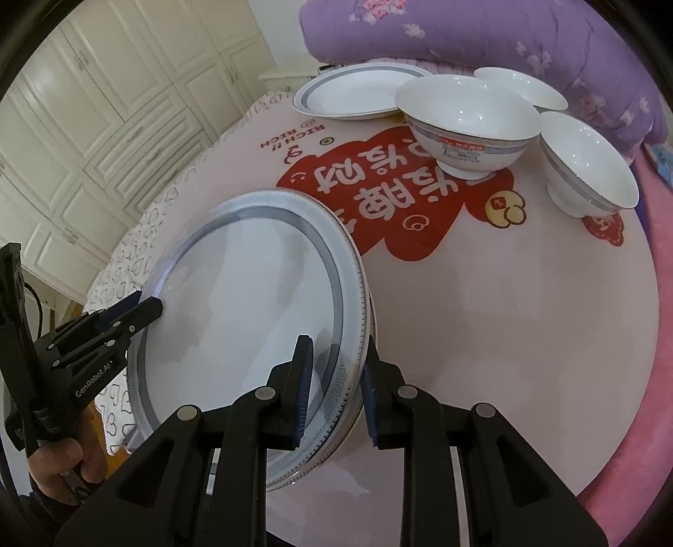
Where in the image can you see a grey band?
(337, 294)

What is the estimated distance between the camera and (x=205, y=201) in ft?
0.917

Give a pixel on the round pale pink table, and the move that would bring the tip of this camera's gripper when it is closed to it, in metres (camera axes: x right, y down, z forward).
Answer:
(505, 337), offset (0.111, 0.002, 0.007)

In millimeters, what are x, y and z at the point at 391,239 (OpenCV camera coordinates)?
(45, -28, 190)

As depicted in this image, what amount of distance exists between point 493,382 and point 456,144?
156 millimetres

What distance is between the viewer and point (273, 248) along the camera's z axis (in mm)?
163

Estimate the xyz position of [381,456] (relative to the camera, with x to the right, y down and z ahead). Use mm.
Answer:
(30, 107, 125)

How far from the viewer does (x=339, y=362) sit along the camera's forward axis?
104mm

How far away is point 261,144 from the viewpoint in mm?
305

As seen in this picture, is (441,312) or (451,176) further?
(451,176)

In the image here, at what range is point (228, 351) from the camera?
0.154m

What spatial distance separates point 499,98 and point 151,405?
0.389 meters

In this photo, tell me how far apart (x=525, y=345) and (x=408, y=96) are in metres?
0.212

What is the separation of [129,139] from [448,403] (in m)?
1.892

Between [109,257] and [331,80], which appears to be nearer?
[331,80]

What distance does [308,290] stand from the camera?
0.144 meters

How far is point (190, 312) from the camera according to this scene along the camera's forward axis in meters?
0.174

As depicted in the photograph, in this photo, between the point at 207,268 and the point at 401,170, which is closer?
the point at 207,268

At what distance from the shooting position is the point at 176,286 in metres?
0.183
